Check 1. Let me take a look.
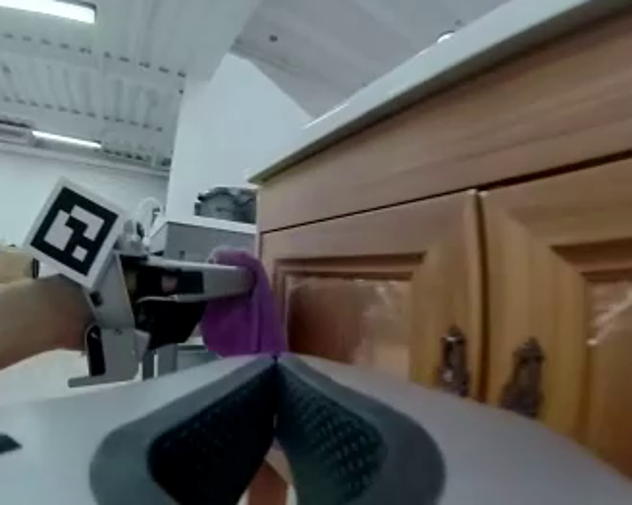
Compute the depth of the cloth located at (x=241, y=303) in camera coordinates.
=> 27.0 cm.
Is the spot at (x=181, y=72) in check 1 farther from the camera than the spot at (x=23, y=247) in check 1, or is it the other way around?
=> The spot at (x=181, y=72) in check 1.
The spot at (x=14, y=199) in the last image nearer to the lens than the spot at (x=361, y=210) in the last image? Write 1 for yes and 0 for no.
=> 0
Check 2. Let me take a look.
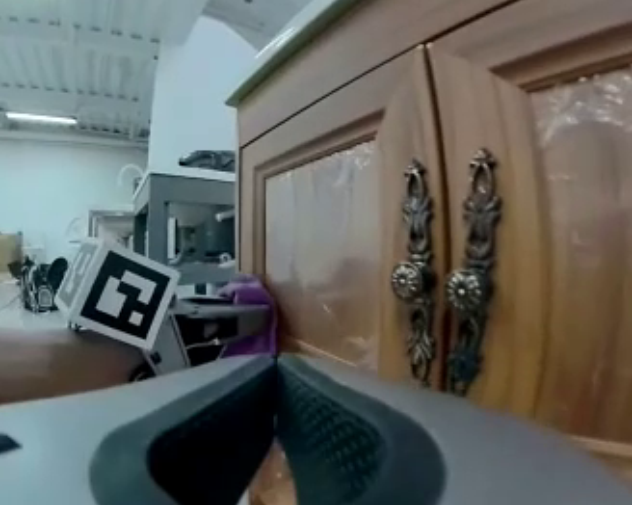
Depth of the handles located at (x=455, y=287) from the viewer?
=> 14.6 cm.
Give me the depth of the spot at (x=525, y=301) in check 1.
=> 13.7 cm.
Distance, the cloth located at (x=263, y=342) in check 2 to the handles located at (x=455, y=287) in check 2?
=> 22.1 cm.
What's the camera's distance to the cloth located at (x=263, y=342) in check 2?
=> 30.8 cm.
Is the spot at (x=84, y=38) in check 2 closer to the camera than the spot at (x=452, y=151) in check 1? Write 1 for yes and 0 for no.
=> 0
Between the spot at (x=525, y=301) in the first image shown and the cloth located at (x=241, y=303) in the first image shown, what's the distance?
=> 22.2 cm.
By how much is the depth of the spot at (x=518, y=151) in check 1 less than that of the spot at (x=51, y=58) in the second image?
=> 206.6 cm.
